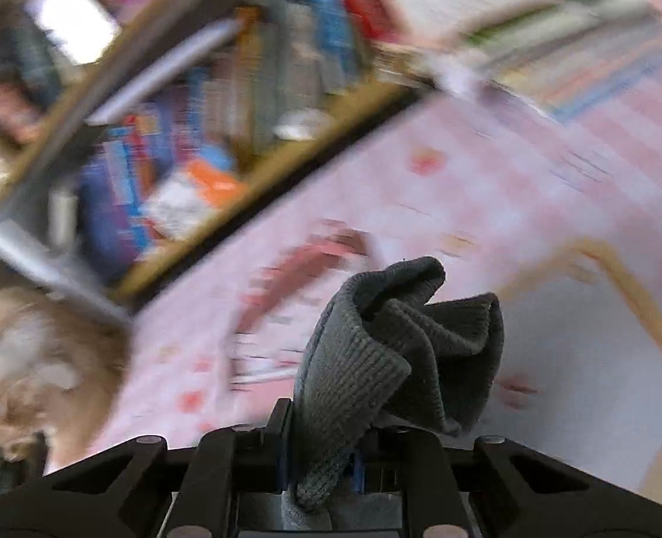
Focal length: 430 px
* **farther target (the point at (17, 367), the point at (458, 188)):** the point at (17, 367)
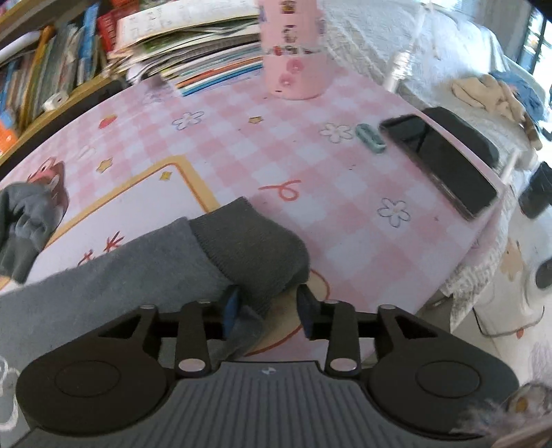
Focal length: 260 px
* **farther target (the point at (209, 53), the point at (205, 195)):** the point at (209, 53)
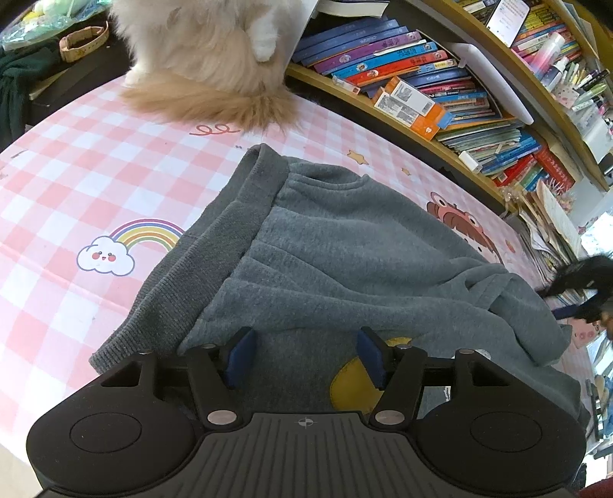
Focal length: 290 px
* **farther target (the point at (476, 130), the point at (410, 190)):** the point at (476, 130)
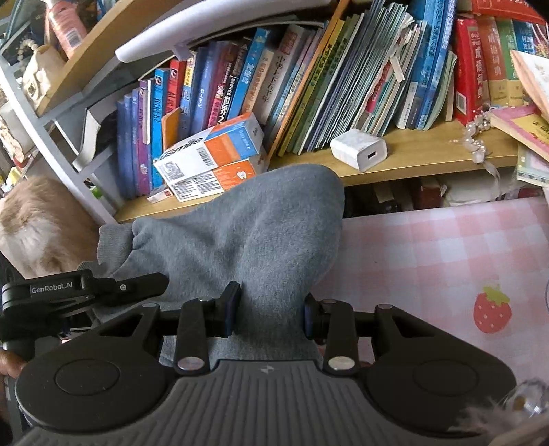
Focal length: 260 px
* **farther target (the point at (145, 24), the point at (193, 283)):** the point at (145, 24)
